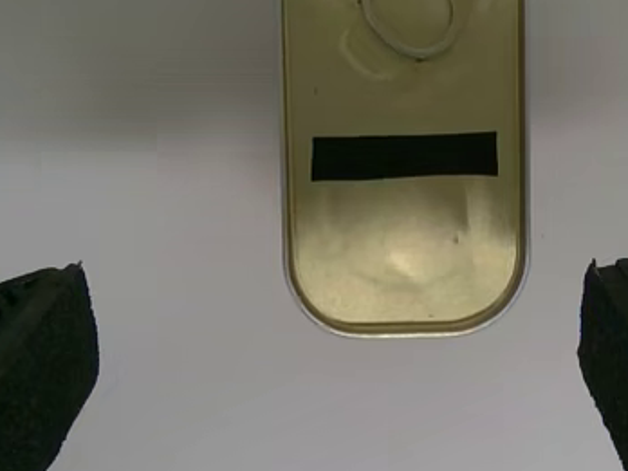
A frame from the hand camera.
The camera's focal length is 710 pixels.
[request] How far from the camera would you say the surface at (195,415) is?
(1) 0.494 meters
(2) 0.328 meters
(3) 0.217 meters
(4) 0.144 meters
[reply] (3)
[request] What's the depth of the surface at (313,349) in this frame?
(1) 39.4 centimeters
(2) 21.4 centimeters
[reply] (2)
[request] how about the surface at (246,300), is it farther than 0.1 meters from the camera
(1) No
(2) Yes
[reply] (2)
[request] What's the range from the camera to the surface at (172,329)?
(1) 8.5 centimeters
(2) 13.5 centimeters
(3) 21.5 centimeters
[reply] (3)
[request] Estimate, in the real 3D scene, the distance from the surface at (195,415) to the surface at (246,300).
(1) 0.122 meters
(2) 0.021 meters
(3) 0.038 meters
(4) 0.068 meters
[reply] (3)
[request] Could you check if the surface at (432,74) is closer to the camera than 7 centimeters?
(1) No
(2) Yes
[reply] (1)
